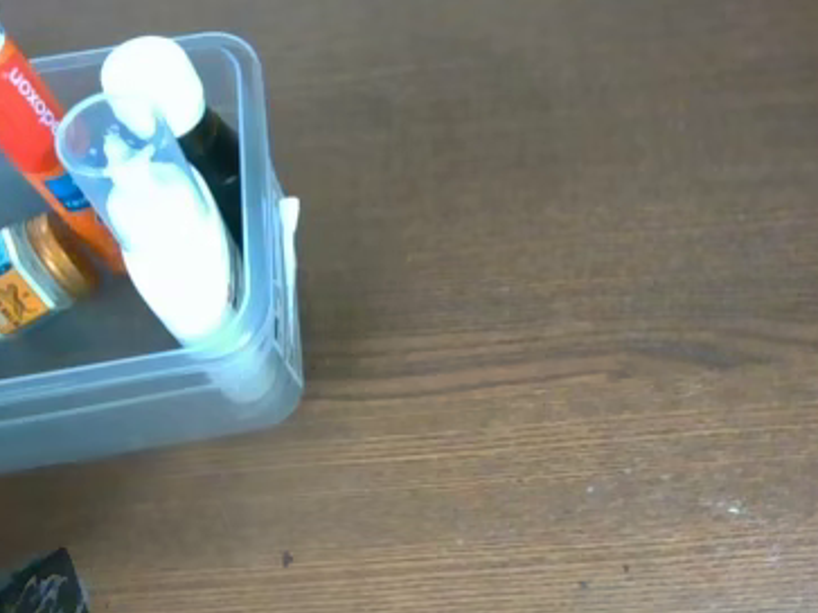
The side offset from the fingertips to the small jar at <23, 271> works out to 17 centimetres left.
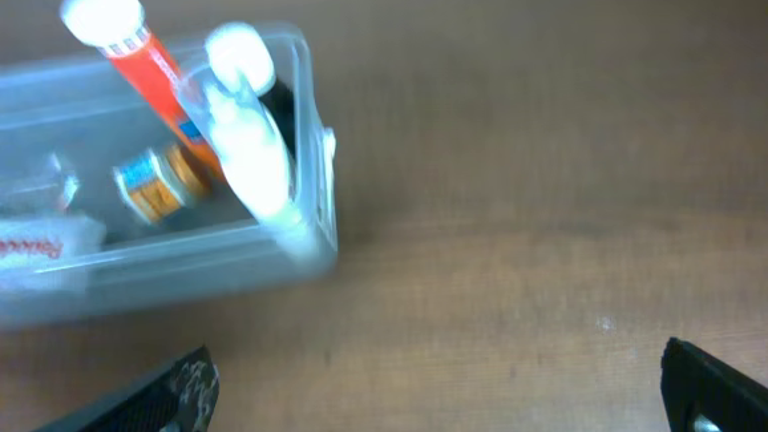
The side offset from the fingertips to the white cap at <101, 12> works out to 16 centimetres left.
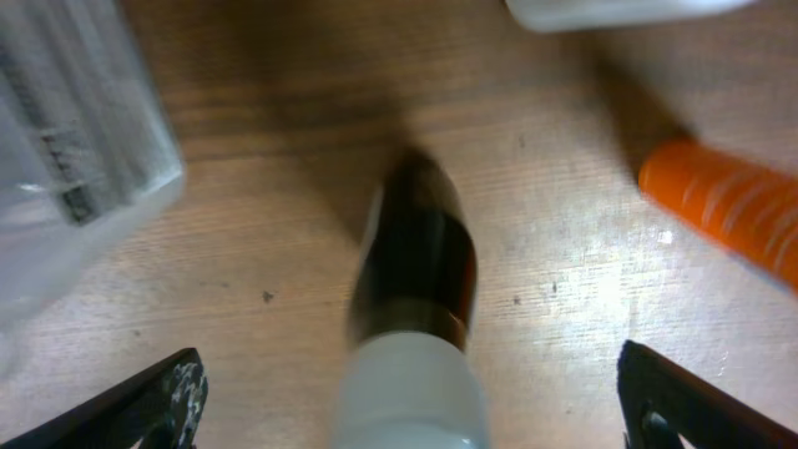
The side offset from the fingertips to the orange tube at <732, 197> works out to 10 centimetres right.
